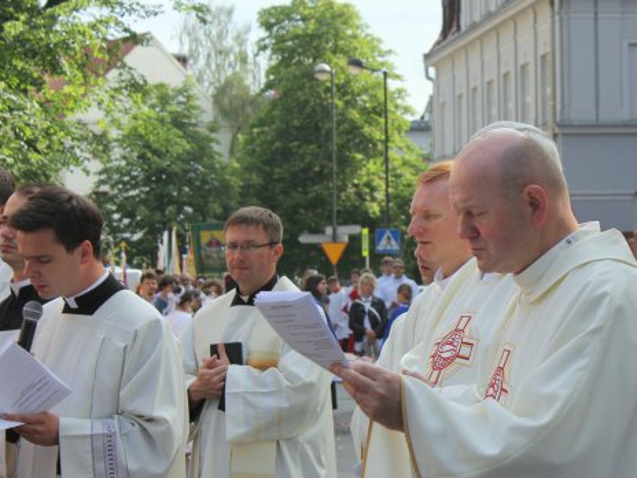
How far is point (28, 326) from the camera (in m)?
5.113
